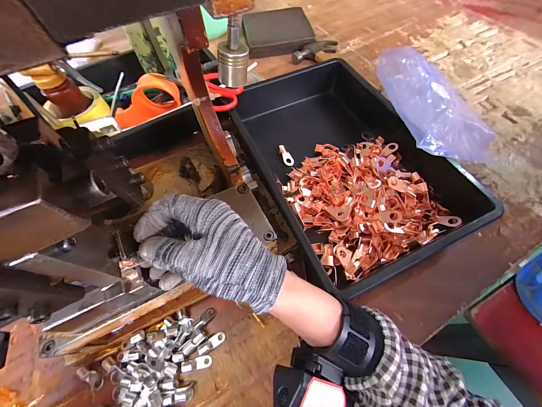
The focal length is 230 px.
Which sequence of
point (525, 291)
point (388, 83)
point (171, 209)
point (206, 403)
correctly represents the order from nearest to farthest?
point (171, 209)
point (206, 403)
point (525, 291)
point (388, 83)

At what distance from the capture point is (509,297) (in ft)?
0.928

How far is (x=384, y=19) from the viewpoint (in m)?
0.630

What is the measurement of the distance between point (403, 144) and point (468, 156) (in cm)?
8.6

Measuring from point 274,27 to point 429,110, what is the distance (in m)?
0.461

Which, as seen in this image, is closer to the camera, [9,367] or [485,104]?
[9,367]

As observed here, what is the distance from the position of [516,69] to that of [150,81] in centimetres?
78.1

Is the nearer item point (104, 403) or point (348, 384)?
point (348, 384)

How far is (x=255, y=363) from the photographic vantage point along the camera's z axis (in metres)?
0.266

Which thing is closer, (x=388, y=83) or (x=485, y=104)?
(x=388, y=83)

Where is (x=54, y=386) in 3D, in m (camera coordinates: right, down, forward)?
(-0.247, 0.209, 0.262)

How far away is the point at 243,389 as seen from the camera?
0.836ft

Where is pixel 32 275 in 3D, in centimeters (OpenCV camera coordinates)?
(-12.5, 3.8, 12.0)

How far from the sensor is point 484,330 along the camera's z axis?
0.899 ft

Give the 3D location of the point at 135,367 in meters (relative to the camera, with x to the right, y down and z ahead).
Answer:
(-0.152, 0.184, 0.258)

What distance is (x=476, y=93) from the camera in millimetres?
483

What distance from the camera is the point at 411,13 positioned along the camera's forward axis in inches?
25.23

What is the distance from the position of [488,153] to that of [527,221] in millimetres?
126

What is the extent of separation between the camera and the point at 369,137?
415 mm

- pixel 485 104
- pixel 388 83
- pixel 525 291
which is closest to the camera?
pixel 525 291

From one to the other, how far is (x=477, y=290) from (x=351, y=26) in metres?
0.672

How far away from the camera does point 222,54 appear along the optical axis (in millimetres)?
184

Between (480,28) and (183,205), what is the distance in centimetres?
89.7
